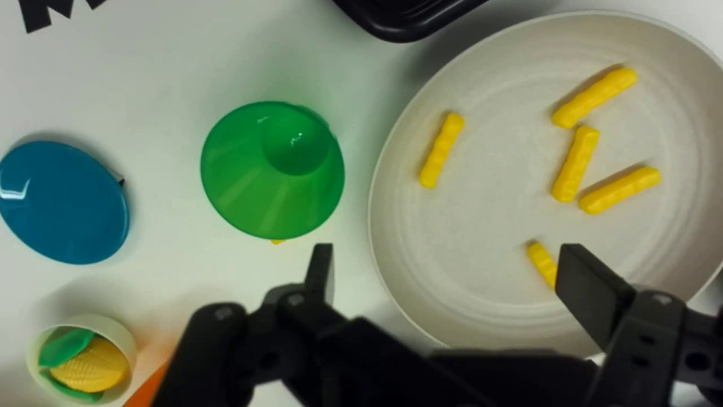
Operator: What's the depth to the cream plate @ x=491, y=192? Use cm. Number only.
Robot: 30
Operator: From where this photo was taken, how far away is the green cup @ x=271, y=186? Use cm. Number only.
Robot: 28
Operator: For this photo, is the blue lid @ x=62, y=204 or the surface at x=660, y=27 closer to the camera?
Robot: surface at x=660, y=27
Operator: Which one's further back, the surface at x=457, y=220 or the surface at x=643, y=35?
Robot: surface at x=457, y=220
